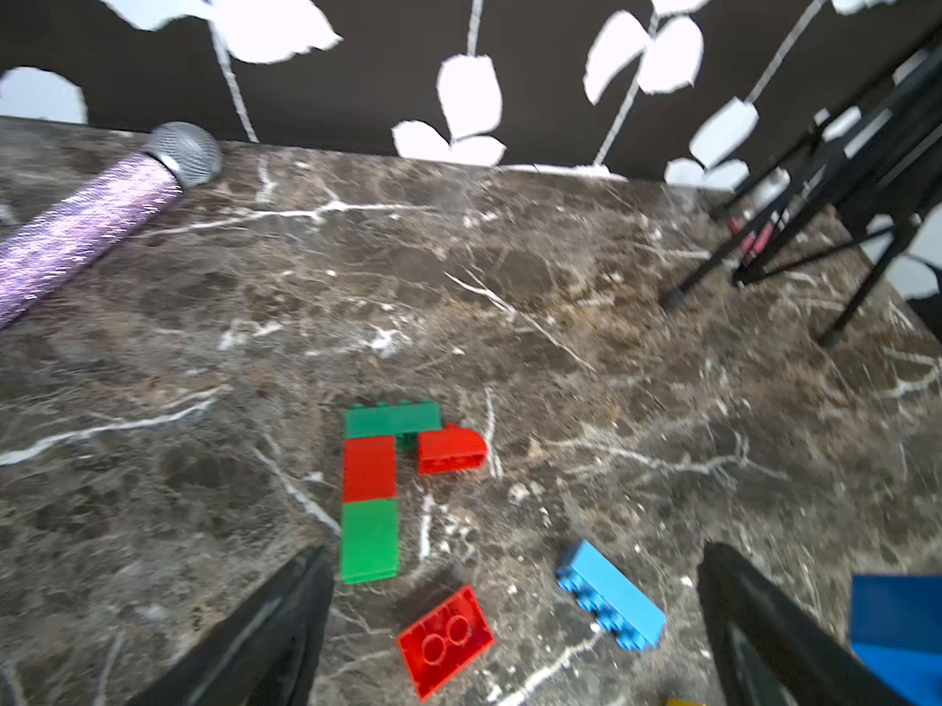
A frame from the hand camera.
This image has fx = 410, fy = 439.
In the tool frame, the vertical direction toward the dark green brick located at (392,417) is down.
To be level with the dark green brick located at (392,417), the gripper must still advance 0.167m.
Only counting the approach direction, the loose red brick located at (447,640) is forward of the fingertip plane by 0.073m.
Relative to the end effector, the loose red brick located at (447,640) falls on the left.
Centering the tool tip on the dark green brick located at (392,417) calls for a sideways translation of 0.081m left.
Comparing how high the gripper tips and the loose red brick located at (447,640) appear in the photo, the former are higher.
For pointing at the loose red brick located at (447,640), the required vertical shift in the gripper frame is down.
